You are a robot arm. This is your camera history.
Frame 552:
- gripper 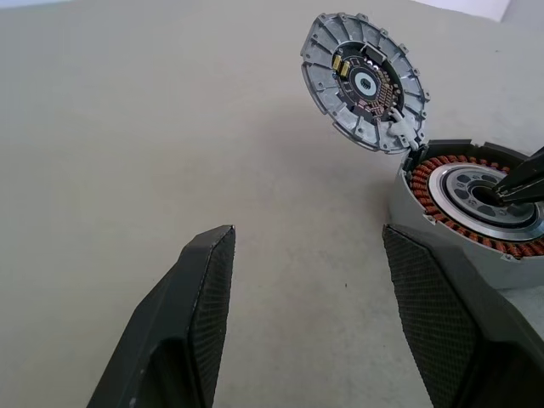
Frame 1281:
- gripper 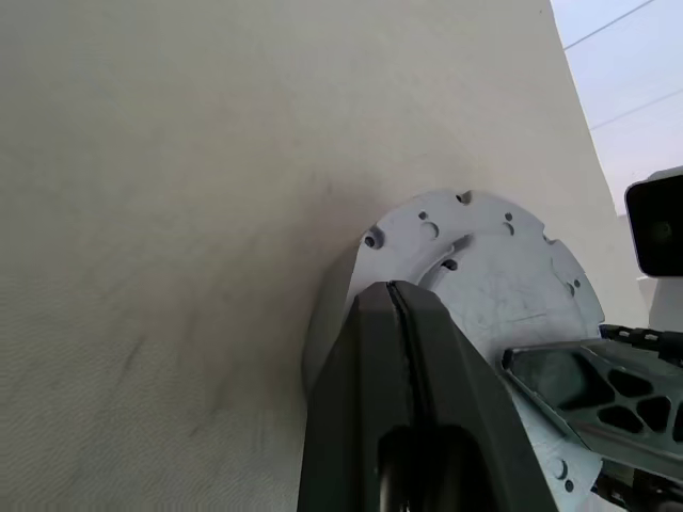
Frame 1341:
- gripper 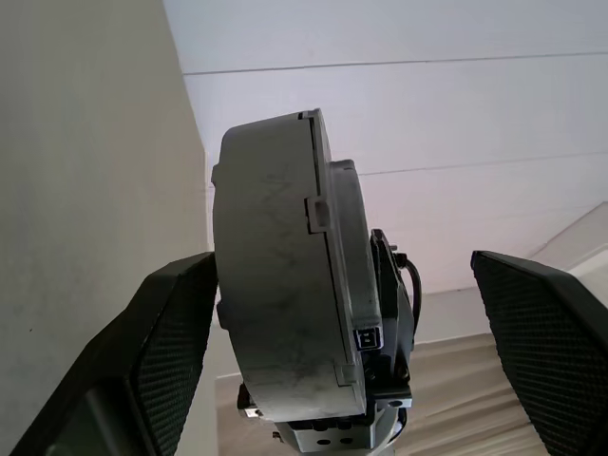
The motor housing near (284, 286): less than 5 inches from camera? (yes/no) Yes.
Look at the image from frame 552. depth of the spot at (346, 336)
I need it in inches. 5.5
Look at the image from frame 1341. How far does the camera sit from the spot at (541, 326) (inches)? 2.9
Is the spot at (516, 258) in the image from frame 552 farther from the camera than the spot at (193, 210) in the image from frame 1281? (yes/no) Yes.
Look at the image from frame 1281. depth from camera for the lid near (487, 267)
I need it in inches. 4.7
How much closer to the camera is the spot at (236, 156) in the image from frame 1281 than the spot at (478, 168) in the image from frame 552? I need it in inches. 2.5
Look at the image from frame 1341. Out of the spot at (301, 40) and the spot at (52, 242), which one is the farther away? spot at (301, 40)
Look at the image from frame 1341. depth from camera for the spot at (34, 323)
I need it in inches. 6.9
